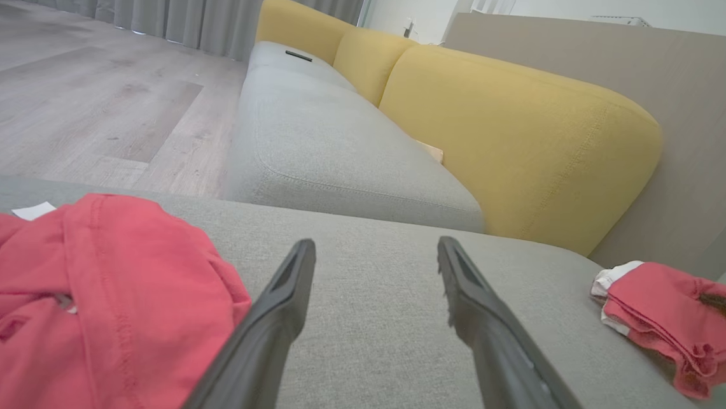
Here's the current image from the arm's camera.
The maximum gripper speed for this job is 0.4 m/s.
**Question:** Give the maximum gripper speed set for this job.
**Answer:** 0.4 m/s

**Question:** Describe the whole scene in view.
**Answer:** A dark two-fingered gripper reaches over a grey upholstered surface with reddish-pink fabric on the left and a folded reddish-pink bundle on the right. Behind it is a long grey sofa with yellow back cushions, with a small dark object lying on its far end. Pale wood-look flooring and grey curtains are visible at the upper left.

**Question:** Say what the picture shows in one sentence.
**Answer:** The picture shows a gripper over a grey sofa with yellow back cushions and reddish-pink cloth items lying on either side.

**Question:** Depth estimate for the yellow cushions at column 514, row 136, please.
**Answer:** 76.2 cm

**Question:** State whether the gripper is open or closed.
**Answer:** Open

